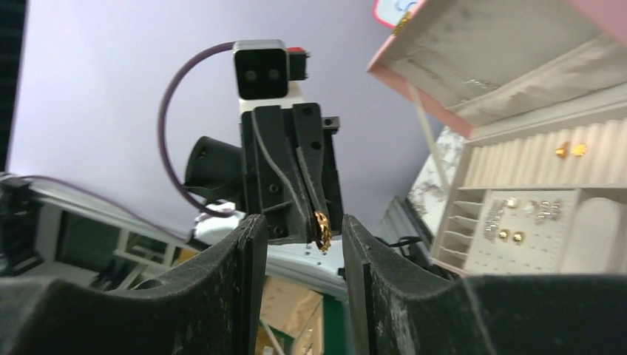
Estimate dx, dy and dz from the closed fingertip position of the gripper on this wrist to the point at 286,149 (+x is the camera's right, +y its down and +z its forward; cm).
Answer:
(-1.4, -3.9, 6.5)

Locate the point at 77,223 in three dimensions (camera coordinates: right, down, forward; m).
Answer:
(-2.122, 0.395, 2.829)

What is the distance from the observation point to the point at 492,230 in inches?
13.15

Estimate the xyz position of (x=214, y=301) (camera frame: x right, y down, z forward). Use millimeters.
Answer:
(-22, 27, 70)

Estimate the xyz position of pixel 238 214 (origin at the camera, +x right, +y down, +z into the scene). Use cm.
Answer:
(-10.6, 4.9, 44.4)

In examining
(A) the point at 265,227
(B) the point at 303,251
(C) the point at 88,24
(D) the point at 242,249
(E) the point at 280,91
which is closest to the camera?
(D) the point at 242,249

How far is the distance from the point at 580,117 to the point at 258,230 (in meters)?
0.301

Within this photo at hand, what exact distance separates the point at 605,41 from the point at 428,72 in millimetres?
169

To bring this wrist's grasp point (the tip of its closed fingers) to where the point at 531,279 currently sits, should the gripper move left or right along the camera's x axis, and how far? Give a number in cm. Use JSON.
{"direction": "right", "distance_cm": 2.8}

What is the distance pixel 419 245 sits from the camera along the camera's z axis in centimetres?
60.3

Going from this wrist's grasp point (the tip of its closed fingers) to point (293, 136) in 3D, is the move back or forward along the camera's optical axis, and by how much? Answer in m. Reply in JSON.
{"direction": "forward", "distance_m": 0.078}

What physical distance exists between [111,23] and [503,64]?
0.747 m

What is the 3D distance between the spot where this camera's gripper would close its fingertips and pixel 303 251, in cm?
40.7

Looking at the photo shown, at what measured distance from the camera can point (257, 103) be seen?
26.2cm

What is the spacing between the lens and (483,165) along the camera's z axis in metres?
0.400

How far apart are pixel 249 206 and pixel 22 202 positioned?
2.686 ft

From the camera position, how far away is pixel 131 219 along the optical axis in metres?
0.796

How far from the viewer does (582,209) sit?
0.792 ft

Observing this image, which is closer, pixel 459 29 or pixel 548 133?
pixel 459 29

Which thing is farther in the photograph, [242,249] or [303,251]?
[303,251]

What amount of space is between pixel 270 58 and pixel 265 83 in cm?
2.0

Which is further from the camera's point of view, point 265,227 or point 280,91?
point 280,91

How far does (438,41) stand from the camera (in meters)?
0.319

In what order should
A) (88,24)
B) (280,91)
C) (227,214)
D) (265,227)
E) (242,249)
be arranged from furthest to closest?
1. (88,24)
2. (227,214)
3. (280,91)
4. (265,227)
5. (242,249)

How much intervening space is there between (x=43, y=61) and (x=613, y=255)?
0.981m

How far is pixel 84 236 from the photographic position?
2.857m

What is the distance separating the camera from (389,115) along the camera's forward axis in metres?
0.747
